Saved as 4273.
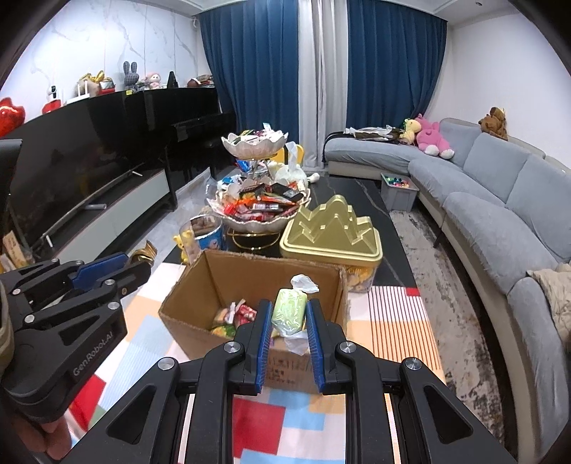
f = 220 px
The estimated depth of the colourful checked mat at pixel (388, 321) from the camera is 39 cm.
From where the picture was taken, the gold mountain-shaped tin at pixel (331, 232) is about 40 cm away.
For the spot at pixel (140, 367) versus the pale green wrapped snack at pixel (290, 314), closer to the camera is the pale green wrapped snack at pixel (290, 314).
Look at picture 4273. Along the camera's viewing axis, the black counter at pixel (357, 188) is 91 cm out.
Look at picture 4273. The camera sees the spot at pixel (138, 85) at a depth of 116 cm.
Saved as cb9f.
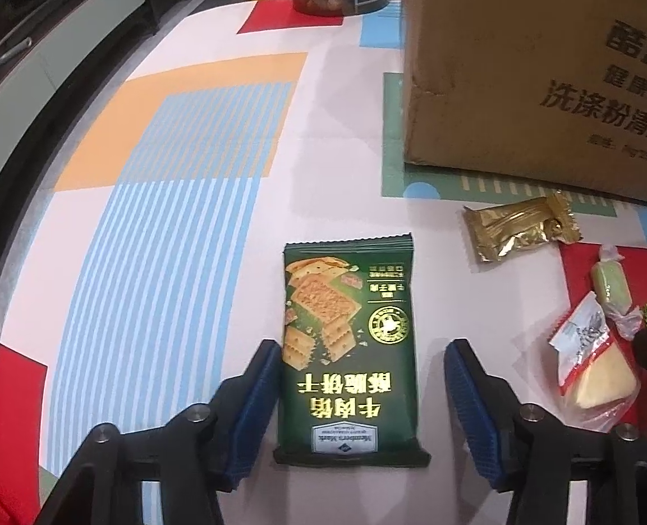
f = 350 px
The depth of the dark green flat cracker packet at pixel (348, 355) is 11 cm.
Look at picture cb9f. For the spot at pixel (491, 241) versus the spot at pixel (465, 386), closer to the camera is the spot at pixel (465, 386).
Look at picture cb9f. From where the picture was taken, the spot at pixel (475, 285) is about 13 cm away.
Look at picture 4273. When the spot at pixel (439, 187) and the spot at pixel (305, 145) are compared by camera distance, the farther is the spot at pixel (305, 145).
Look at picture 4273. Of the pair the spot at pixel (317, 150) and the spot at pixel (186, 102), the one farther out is the spot at pixel (317, 150).
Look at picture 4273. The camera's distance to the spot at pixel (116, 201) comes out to 105 cm.
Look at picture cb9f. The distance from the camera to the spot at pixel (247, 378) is 10 cm.
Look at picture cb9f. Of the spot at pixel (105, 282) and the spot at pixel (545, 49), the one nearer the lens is the spot at pixel (545, 49).
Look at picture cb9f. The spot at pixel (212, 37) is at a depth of 25 cm.
